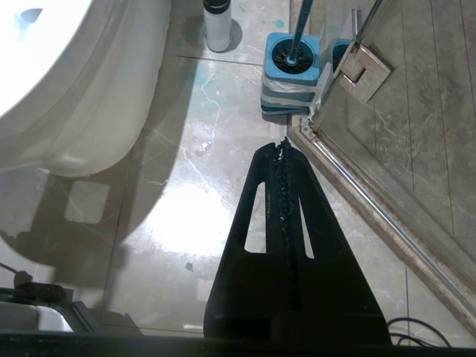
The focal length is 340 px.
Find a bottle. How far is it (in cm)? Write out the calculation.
Position in the image: (216, 16)
Edges: (204, 18), (231, 18)
Apparent size = 231 - 204 = 27 px
Actual size ≈ 5.9 cm
Distance = focal length × actual size / apparent size = 340 × 5.9 / 27 = 74.3 cm
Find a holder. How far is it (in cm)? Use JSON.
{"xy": [290, 62], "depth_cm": 60.3}
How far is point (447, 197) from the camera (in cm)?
54.1
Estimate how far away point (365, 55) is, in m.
0.480
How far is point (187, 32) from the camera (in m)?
0.820
